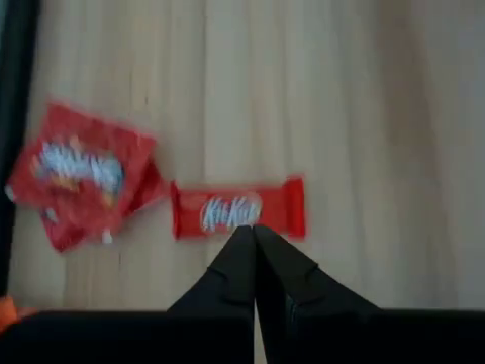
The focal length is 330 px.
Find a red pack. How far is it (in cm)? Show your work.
Location: (211, 210)
Endpoints: (172, 212), (304, 207)
Apparent size = sqrt((304 - 172)^2 + (212 - 207)^2) = 132 px
True size ≈ 8.1 cm
Depth = focal length * true size / apparent size = 330 * 8.1 / 132 = 20.2 cm
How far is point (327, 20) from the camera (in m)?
0.23
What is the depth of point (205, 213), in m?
0.21
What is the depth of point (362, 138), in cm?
20.6
